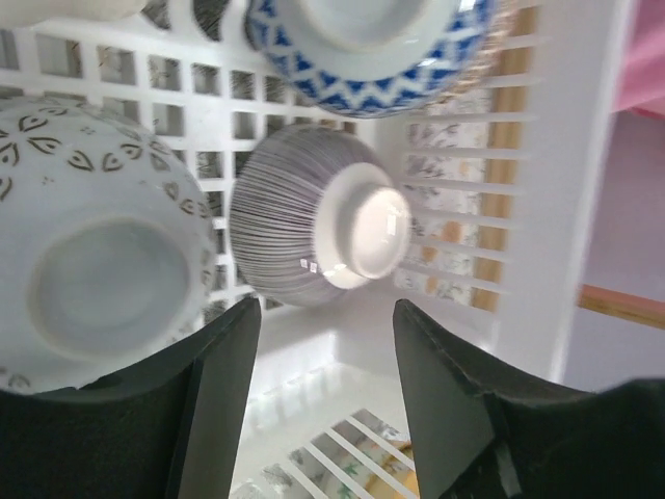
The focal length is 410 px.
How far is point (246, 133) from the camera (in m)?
0.22
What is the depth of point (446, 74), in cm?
16.7
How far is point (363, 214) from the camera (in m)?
0.20
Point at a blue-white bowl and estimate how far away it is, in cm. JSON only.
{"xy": [364, 57], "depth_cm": 15.2}
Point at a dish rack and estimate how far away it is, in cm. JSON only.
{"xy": [209, 94], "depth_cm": 19.6}
